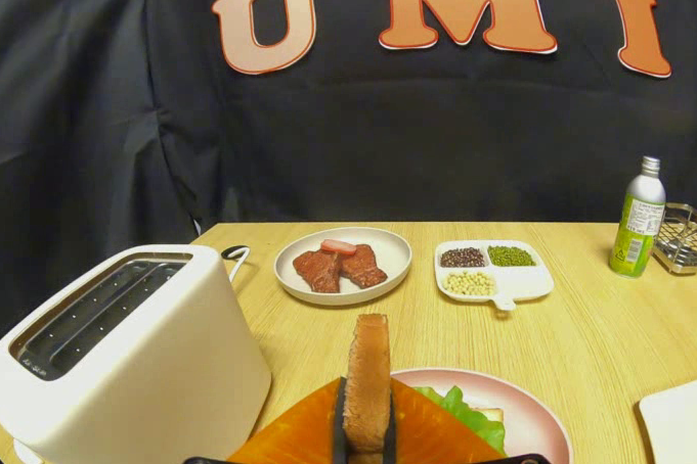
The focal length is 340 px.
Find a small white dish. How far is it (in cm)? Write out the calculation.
Location: (391, 246)
Opposite edges: (275, 272), (409, 261)
Apparent size = sqrt((409 - 275)^2 + (272 - 261)^2) = 134 px
Physical size: about 20.7 cm
Distance from the camera = focal length * physical size / apparent size = 340 * 20.7 / 134 = 52.5 cm
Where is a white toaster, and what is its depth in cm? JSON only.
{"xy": [123, 382], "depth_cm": 12.0}
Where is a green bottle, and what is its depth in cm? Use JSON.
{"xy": [646, 193], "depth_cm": 34.8}
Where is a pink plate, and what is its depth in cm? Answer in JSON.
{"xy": [536, 433], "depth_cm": 20.4}
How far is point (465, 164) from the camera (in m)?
0.70
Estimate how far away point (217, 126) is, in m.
0.85
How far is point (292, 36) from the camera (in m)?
0.63
